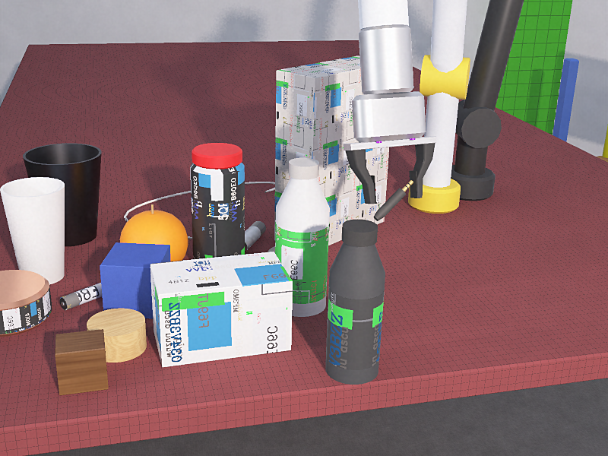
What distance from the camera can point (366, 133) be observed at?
66.0cm

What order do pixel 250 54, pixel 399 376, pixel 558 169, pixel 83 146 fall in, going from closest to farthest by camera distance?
1. pixel 399 376
2. pixel 83 146
3. pixel 558 169
4. pixel 250 54

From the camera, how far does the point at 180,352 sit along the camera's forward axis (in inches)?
27.45

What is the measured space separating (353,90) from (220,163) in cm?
19.6

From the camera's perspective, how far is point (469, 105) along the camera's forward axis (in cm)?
109.9

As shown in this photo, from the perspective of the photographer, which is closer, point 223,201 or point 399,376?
point 399,376

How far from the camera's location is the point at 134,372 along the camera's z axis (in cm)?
69.0

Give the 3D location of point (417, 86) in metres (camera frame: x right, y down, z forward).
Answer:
(0.278, -0.347, 1.889)

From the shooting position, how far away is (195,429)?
0.656 metres

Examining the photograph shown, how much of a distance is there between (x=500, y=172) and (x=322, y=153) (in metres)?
0.465

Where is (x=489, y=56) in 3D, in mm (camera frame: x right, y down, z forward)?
(257, -237, 1067)

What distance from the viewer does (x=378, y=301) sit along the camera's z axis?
65.9 cm

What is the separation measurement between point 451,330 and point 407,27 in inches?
11.97

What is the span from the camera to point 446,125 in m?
1.043

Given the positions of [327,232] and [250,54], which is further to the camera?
[250,54]

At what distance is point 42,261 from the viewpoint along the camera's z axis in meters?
0.831

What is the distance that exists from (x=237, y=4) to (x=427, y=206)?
2.264 meters
